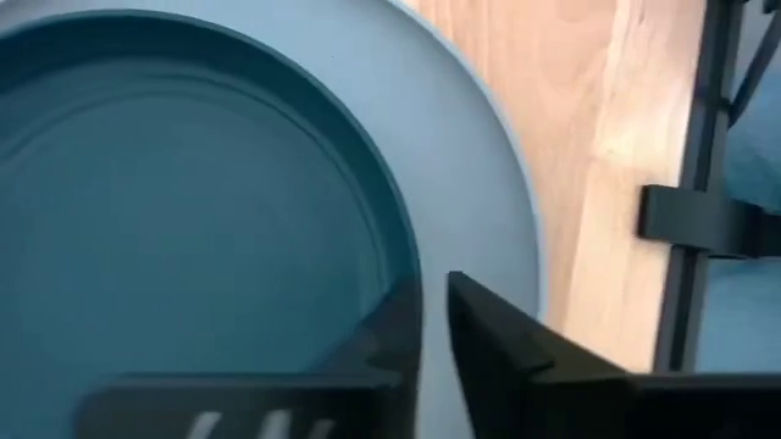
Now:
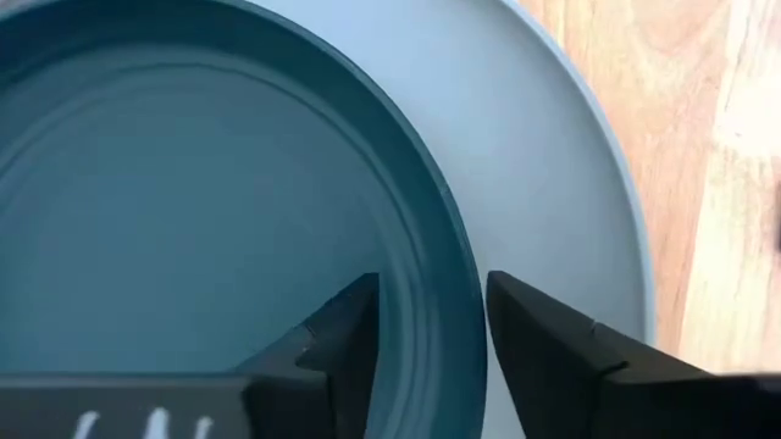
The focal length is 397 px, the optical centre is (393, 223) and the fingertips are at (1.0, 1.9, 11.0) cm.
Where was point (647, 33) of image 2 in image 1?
[548, 69]
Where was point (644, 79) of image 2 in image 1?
[545, 104]
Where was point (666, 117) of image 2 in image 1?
[560, 134]
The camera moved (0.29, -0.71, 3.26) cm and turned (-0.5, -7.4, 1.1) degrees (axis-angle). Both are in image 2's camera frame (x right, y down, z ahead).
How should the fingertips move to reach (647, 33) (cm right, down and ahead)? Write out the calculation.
Match in image 1: (548, 69)
Lens distortion: small
With the camera's turn undone = (548, 69) rotated by (0.5, 7.4, -1.1) degrees = (608, 52)
Disparity in x = 608 - 647 = -39 px
Pixels from centre = 608 - 393 = 215 px
Depth = (focal length * move right - pixels from centre * move ahead) / disparity = (397 * 0.29 - 215 * 3.26) / (-39) = (115.13 - 700.9) / (-39) = -585.77 / (-39) = 15.0 cm
Right of the camera ~ 9.7 cm
Down from the camera ~ -7.3 cm
Offset = (right, down, depth) - fingertips = (9.7, -7.3, 15.0) - (1.0, 1.9, 11.0) = (8.7, -9.2, 4.0) cm
Between the fingers? no
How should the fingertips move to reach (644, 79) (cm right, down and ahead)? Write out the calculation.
Match in image 1: (545, 104)
Lens distortion: small
With the camera's turn undone = (545, 104) rotated by (0.5, 7.4, -1.1) degrees = (605, 89)
Disparity in x = 605 - 644 = -39 px
Pixels from centre = 605 - 393 = 212 px
Depth = (focal length * move right - pixels from centre * move ahead) / disparity = (397 * 0.29 - 212 * 3.26) / (-39) = (115.13 - 691.12) / (-39) = -575.99 / (-39) = 14.8 cm
Right of the camera ~ 9.5 cm
Down from the camera ~ -5.5 cm
Offset = (right, down, depth) - fingertips = (9.5, -5.5, 14.8) - (1.0, 1.9, 11.0) = (8.5, -7.4, 3.8) cm
Between the fingers? no
